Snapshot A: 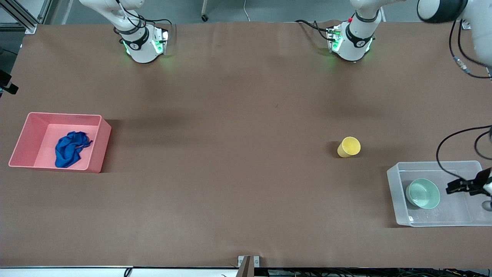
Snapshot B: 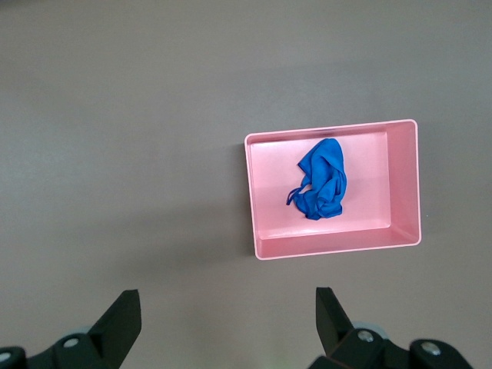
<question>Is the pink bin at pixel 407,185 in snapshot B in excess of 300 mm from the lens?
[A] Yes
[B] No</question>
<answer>A</answer>
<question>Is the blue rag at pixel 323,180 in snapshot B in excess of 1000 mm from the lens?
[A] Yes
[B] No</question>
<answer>B</answer>
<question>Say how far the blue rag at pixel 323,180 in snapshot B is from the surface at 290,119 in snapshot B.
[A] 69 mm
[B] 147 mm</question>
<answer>B</answer>
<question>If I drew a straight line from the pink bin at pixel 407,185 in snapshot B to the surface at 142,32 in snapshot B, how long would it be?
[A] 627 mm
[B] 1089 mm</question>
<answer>A</answer>
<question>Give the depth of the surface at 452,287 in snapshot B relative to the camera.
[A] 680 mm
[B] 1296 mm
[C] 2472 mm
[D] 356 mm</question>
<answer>A</answer>
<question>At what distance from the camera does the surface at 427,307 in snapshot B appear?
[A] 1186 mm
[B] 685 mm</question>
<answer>B</answer>
